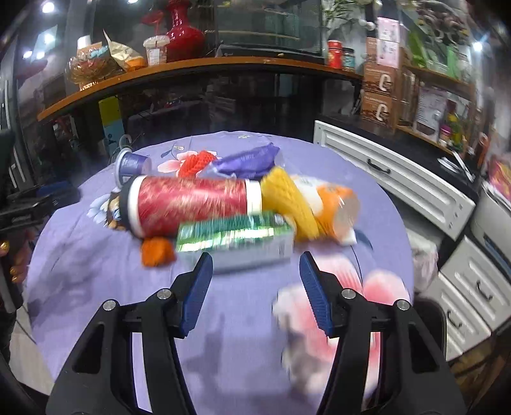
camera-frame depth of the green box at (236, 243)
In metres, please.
0.185 metres
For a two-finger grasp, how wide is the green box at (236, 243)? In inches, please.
2.2 inches
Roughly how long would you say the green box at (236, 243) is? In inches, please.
4.7 inches
